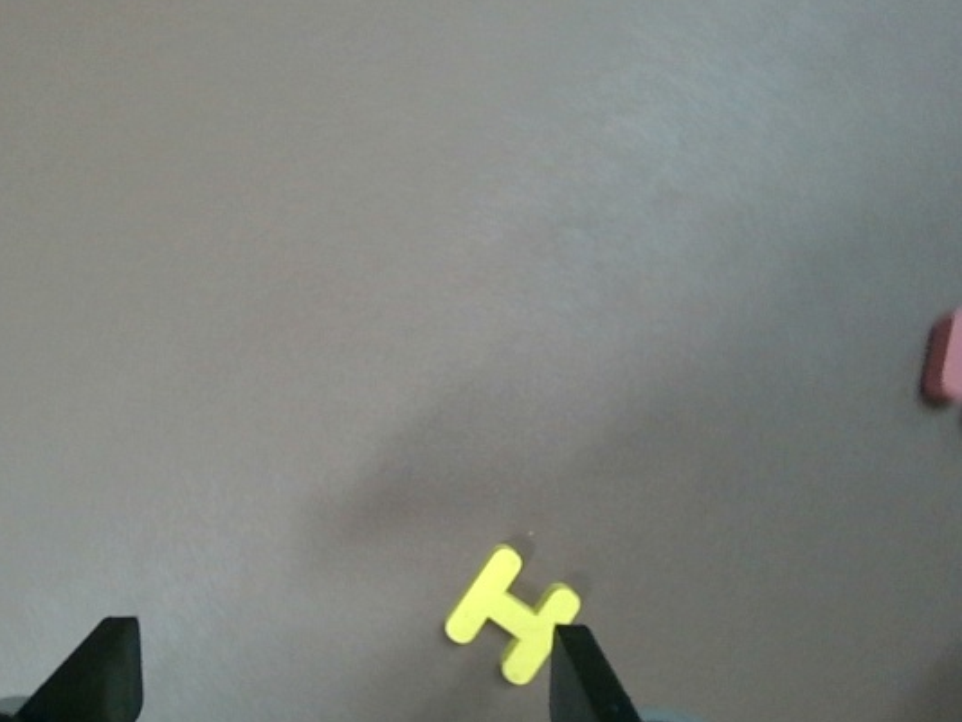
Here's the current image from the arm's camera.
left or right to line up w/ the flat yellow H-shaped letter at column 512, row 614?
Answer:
Right, no doubt.
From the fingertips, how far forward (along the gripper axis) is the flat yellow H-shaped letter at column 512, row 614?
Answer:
4.0 cm along the approach axis.
